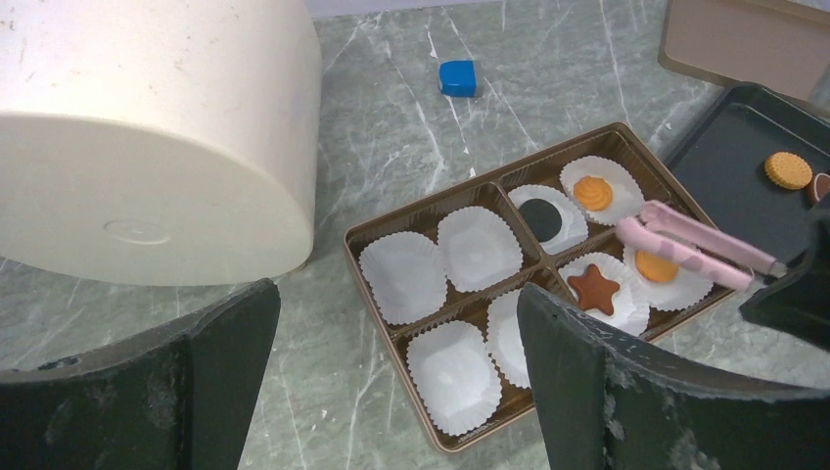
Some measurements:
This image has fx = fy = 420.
[request] Seen from the camera, to align the gripper with the orange round cookie at pixel (x=592, y=188), should I move the orange round cookie at pixel (x=592, y=188) left or right?
[reply] Left.
[request] Rotate the picture 270 degrees clockwise. Does the brown star at pixel (x=595, y=289) end up above or below the small blue cube at pixel (x=459, y=85)?
[reply] Above.
[request] If this photo were flipped top-to-bottom, would the orange round cookie at pixel (x=592, y=188) appear to the right or left of the small blue cube at pixel (x=459, y=85)?
[reply] Right.
[request] Splitting the photo down the middle, which half would be safe to throw away if the brown star at pixel (x=595, y=289) is needed, left or right?
[reply] Left.
